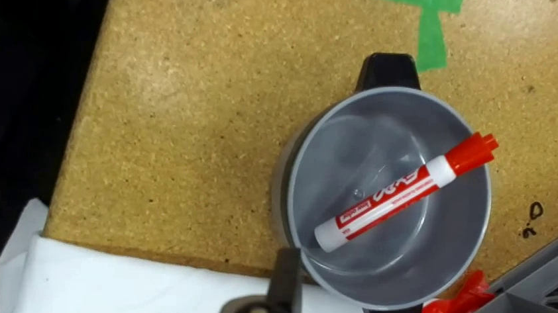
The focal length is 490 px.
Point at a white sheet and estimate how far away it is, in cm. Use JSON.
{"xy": [88, 293], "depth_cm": 26.9}
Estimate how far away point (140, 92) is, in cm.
27.0
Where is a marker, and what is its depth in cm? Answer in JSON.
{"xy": [470, 154], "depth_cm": 27.2}
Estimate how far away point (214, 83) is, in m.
0.284
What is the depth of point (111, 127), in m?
0.267
